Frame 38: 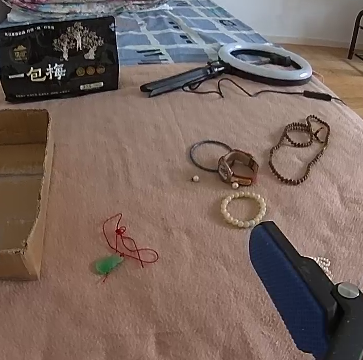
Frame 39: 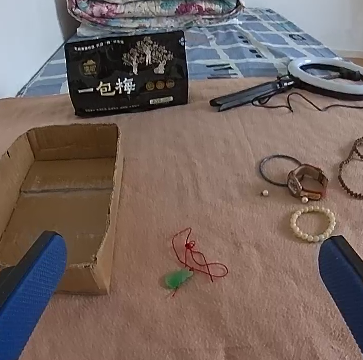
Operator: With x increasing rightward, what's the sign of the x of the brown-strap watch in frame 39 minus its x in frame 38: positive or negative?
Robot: Positive.
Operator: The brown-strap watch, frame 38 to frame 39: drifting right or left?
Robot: Right.
